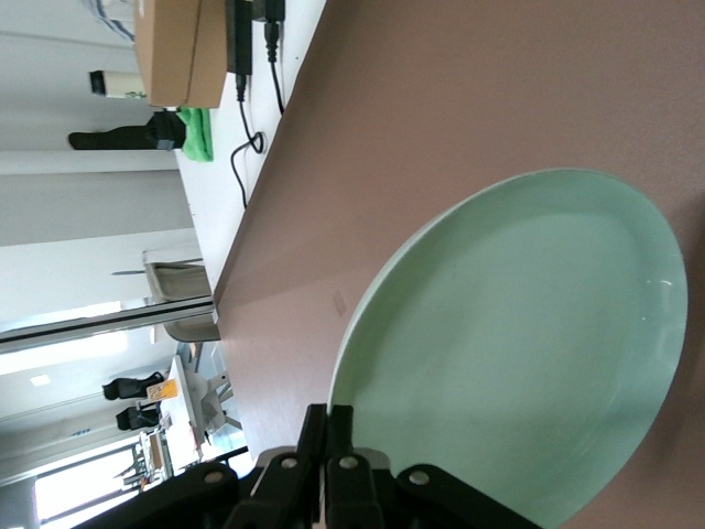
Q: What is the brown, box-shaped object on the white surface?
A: A cardboard box.
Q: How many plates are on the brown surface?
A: There is one plate on the brown surface.
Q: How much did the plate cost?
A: Can't tell from the photo.
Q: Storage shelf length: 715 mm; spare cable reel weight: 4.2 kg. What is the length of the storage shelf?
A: The storage shelf is 715 mm long.
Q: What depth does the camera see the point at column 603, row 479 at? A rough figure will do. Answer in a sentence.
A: Its depth is about 20 cm.
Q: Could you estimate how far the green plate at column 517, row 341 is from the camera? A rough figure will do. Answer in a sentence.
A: That's 19 cm.
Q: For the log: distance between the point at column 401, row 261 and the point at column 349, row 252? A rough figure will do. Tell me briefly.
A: approx 36 cm
